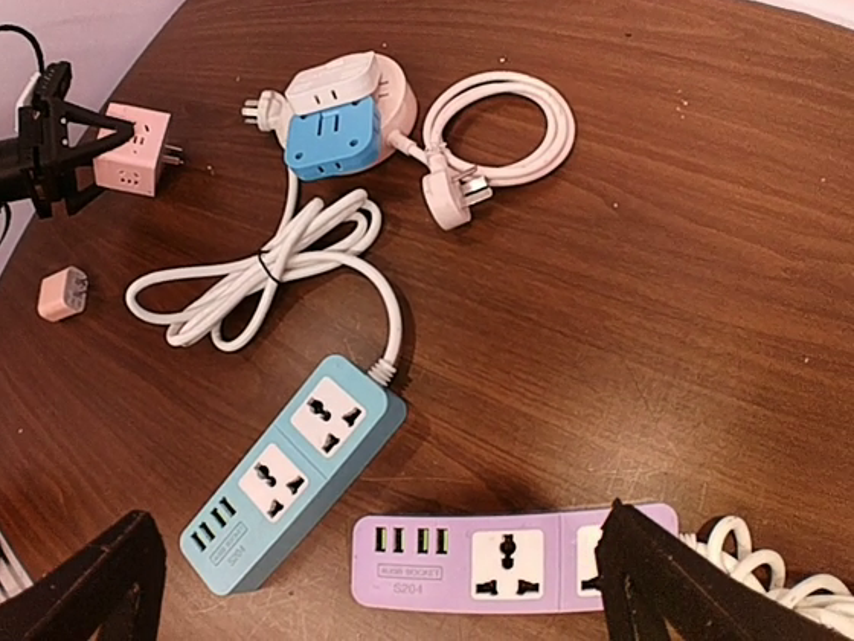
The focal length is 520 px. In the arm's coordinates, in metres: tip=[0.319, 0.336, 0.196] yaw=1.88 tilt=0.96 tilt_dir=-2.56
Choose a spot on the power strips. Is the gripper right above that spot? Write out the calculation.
Power strips: at (382, 594)
Going straight down, the gripper lands at: (499, 531)
Gap right in the picture ≈ -0.059 m
Gap up in the picture ≈ -0.030 m
Picture right, in the arm's axes = (cos(yaw), sin(yaw)) = (cos(1.88), sin(1.88)) = (-0.304, 0.953)
Picture up, in the arm's axes = (-sin(yaw), cos(yaw)) = (-0.953, -0.304)
Move = gap right · picture right + gap up · picture up = -0.059 · (-0.304, 0.953) + (-0.030) · (-0.953, -0.304) = (0.047, -0.047) m
Target = tip + move = (0.319, 0.336) + (0.047, -0.047) = (0.366, 0.289) m
Distance to move = √(0.047² + (-0.047)²) = 0.066 m
Lined up (within 0.02 m)? 0.066 ≥ 0.02, so no
